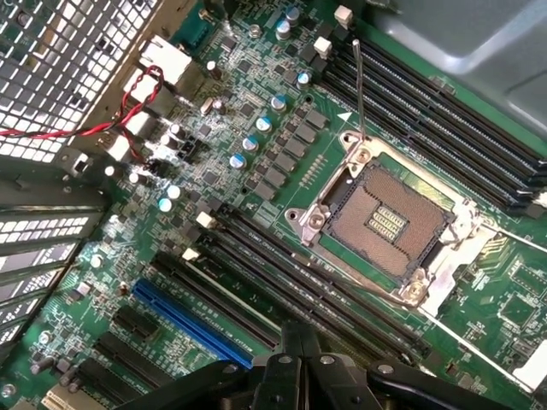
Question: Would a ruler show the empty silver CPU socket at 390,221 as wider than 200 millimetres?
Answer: No.

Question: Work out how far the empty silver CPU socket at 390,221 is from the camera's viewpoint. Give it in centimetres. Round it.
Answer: 20 centimetres, roughly.

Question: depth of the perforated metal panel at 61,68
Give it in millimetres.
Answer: It's about 140 millimetres away.

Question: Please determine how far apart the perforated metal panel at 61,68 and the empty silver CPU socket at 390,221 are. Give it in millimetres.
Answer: ~182 millimetres

